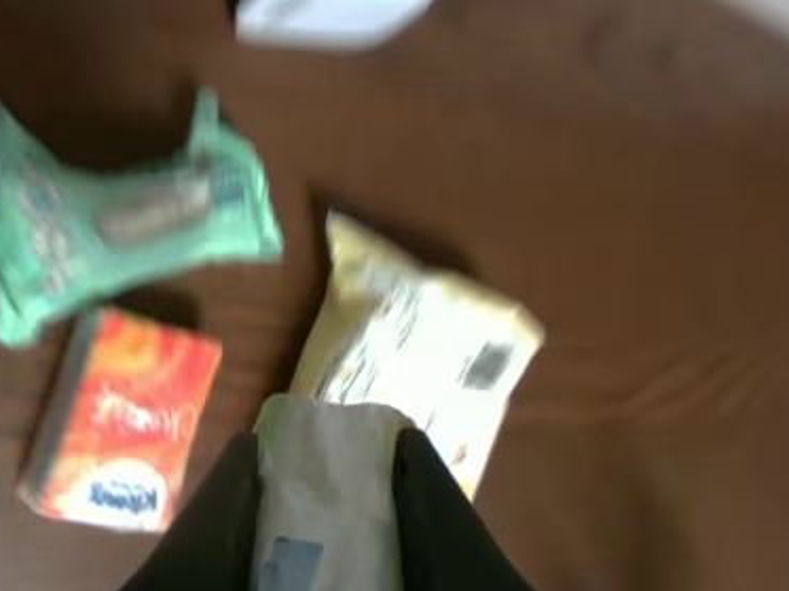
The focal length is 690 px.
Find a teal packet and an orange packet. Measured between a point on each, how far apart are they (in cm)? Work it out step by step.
Teal packet: at (83, 231), depth ≈ 23.2 cm
Orange packet: at (102, 479), depth ≈ 24.1 cm
Gap in the image plane ≈ 8.7 cm
Depth gap = 24.1 - 23.2 = 0.9 cm
Straight-line distance = sqrt(gap in the image plane^2 + depth gap^2) = sqrt(8.7^2 + 0.9^2) = 8.7 cm
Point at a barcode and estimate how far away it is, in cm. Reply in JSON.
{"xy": [491, 359], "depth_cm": 32.5}
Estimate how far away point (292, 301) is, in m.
0.326
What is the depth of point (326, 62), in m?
0.344
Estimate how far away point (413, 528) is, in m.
0.069
